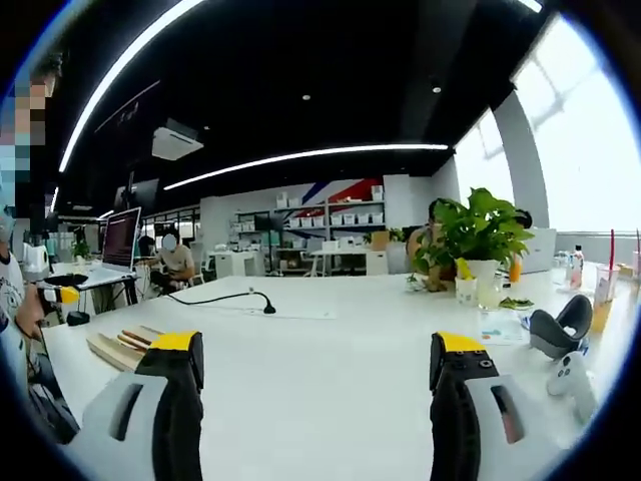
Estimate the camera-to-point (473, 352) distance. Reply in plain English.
Seen from the camera, point (473, 352) lies at a depth of 0.07 m.
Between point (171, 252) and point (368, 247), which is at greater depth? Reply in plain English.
Comparing how far point (171, 252) and point (368, 247) are from the camera, the farther is point (368, 247).
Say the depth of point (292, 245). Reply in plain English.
The camera is separated from point (292, 245) by 5.13 m.
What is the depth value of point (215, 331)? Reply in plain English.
Relative to the camera, point (215, 331) sits at a depth of 0.44 m.
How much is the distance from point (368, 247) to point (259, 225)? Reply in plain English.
Measured in 3D, the distance from point (368, 247) to point (259, 225) is 2.12 m.
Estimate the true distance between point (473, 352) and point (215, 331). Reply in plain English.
Straight-line distance, point (473, 352) to point (215, 331): 0.53 m.
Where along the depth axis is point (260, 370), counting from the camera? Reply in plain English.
Point (260, 370) has a depth from the camera of 0.30 m.
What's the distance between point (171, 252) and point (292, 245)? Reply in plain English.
In the real scene, point (171, 252) and point (292, 245) are separated by 3.33 m, point to point.
